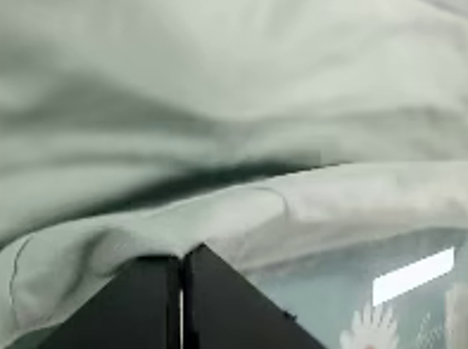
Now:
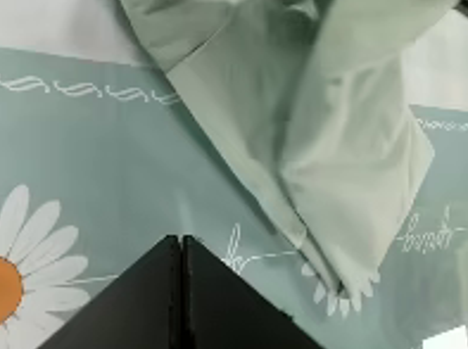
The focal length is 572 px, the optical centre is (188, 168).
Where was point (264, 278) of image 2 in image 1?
out of view
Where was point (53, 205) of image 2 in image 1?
out of view
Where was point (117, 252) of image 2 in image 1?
out of view
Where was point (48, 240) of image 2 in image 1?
out of view
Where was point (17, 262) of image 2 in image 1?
out of view
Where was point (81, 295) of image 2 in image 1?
out of view
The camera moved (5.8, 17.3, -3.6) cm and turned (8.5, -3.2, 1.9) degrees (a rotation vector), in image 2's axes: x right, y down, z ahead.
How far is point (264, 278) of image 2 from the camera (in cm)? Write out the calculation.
Same point in image 1: out of view, so can't triangulate
Estimated depth ≈ 43.5 cm
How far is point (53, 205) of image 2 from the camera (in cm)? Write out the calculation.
Same point in image 1: out of view, so can't triangulate
Estimated depth ≈ 32.8 cm
